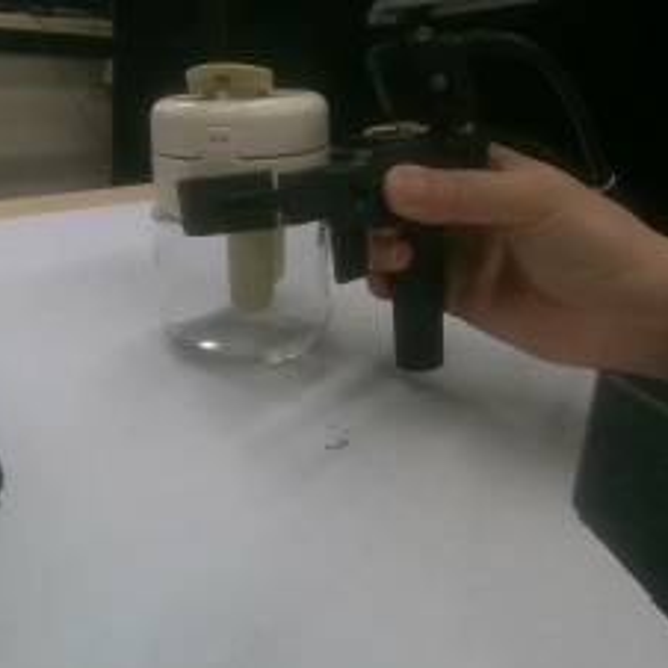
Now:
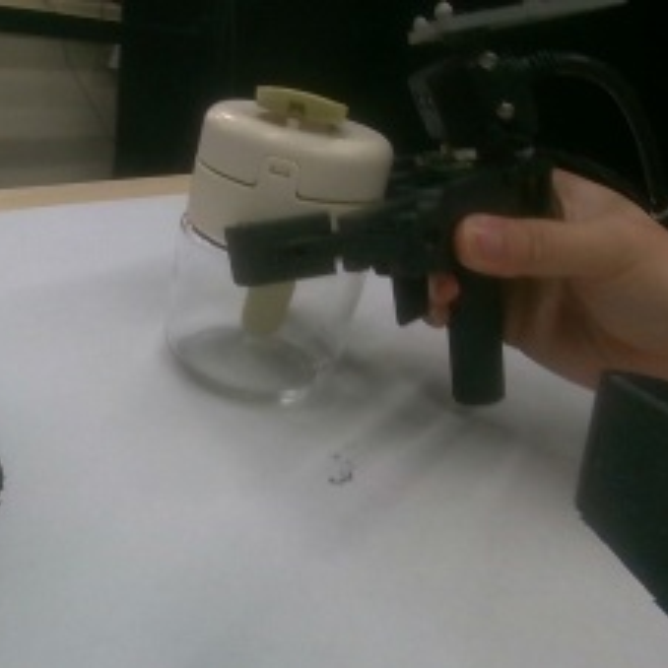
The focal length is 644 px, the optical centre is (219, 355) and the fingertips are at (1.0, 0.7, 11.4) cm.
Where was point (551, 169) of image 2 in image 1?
[490, 142]
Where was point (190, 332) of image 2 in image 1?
[187, 319]
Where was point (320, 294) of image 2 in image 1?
[302, 271]
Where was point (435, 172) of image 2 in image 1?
[377, 140]
